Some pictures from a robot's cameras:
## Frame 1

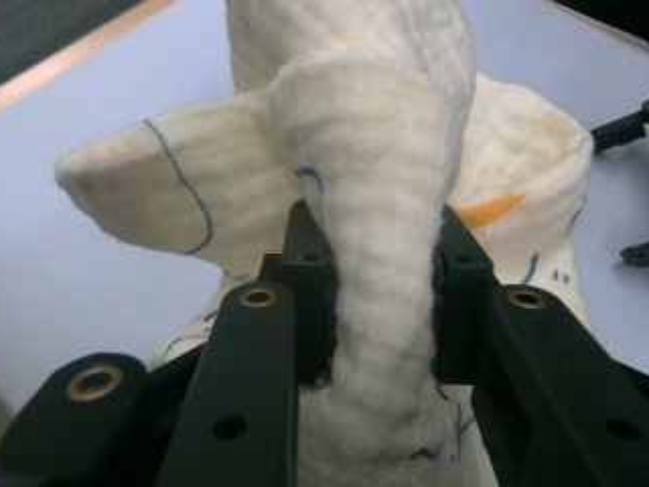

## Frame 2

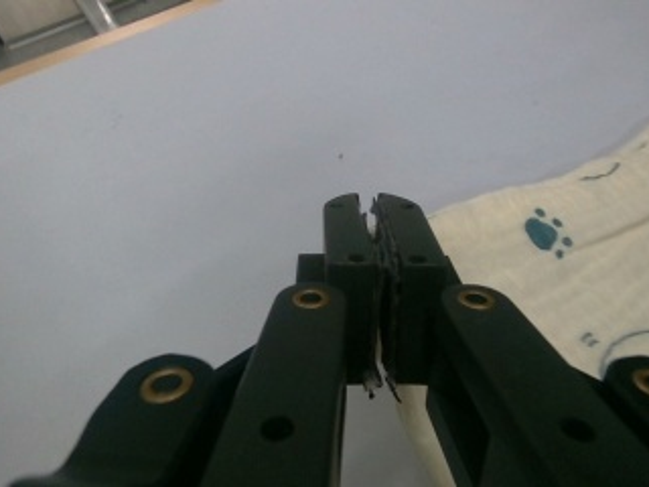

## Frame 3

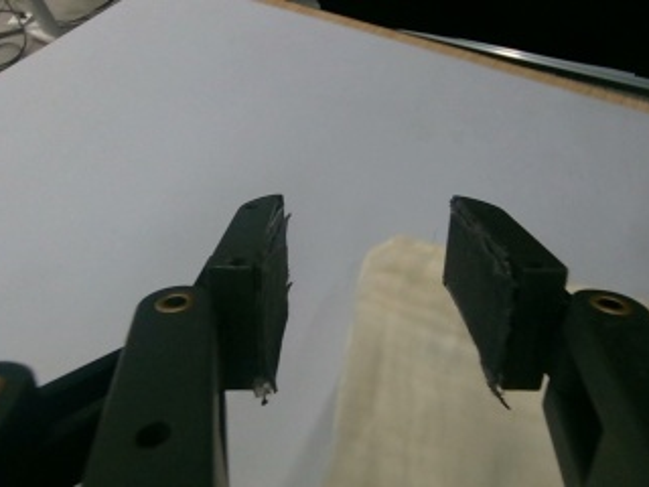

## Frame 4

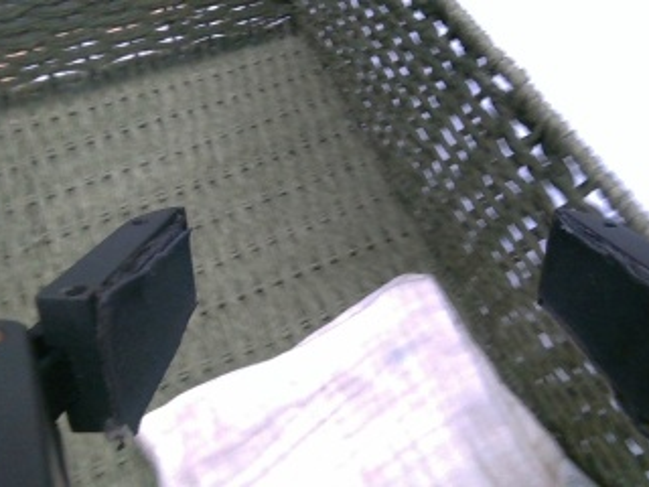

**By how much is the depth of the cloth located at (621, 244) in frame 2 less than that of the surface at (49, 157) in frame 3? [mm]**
90 millimetres

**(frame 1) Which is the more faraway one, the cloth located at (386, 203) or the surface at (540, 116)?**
the surface at (540, 116)

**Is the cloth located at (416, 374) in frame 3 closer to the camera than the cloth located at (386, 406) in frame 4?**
yes

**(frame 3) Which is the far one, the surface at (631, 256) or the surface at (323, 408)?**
the surface at (631, 256)

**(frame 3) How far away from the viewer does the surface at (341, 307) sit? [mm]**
172 millimetres

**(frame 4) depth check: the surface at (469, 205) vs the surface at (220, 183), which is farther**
the surface at (220, 183)

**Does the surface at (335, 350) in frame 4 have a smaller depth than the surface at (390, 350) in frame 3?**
no

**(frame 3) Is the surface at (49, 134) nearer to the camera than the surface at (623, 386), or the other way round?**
the surface at (623, 386)

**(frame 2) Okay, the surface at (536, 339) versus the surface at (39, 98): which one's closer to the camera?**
the surface at (536, 339)

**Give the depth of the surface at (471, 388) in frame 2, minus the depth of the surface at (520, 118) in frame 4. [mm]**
-80 millimetres

